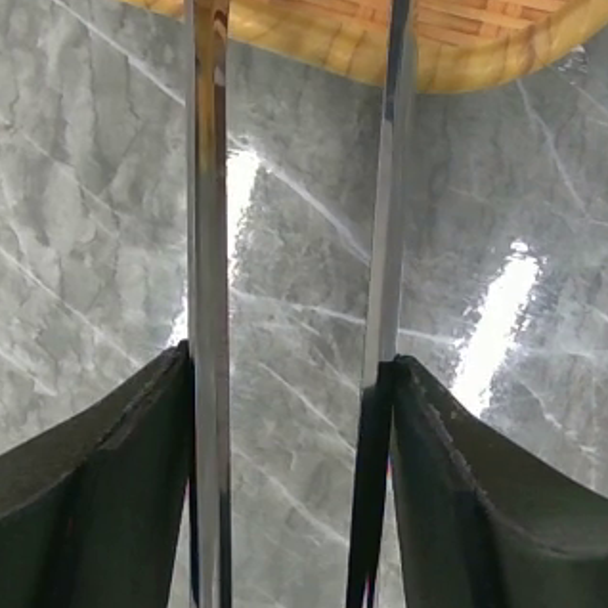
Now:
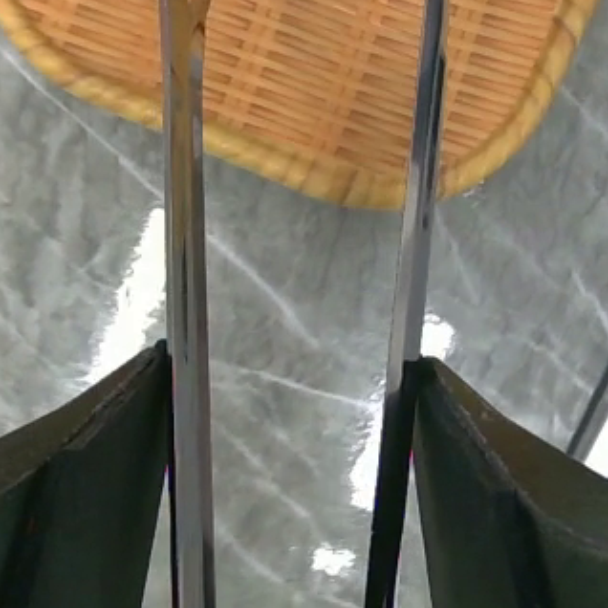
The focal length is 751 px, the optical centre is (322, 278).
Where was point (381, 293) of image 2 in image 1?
[458, 203]
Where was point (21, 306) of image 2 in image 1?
[36, 245]
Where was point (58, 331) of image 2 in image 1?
[79, 272]
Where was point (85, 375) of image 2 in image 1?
[112, 323]
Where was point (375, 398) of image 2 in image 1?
[457, 333]
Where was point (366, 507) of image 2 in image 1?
hidden
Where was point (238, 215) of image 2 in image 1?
[276, 117]
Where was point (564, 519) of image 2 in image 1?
on the gripper
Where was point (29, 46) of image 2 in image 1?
out of view
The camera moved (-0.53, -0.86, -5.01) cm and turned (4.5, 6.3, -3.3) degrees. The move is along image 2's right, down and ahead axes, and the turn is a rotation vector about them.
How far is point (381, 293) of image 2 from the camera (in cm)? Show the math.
Match in image 1: (458, 203)
Lens distortion: small
With the camera's turn undone = (458, 203) rotated by (-4.5, -6.3, 3.3) degrees = (376, 268)
Disparity in y = 268 - 293 = -25 px
Pixels from centre = 268 - 278 = -10 px
Depth = (focal length * move down - pixels from centre * move ahead) / disparity = (751 * (-0.86) - (-10) * (-5.01)) / (-25) = (-645.86 - 50.1) / (-25) = -695.96 / (-25) = 27.8 cm
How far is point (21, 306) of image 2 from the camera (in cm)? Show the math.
Match in image 1: (36, 245)
Lens distortion: small
With the camera's turn undone = (36, 245) rotated by (-4.5, -6.3, 3.3) degrees = (-62, 284)
Disparity in x = -62 - 21 = -83 px
Pixels from centre = -62 - 322 = -384 px
Depth = (focal length * move right - pixels from centre * move ahead) / disparity = (751 * (-0.53) - (-384) * (-5.01)) / (-83) = (-398.03 - 1923.84) / (-83) = -2321.87 / (-83) = 28.0 cm
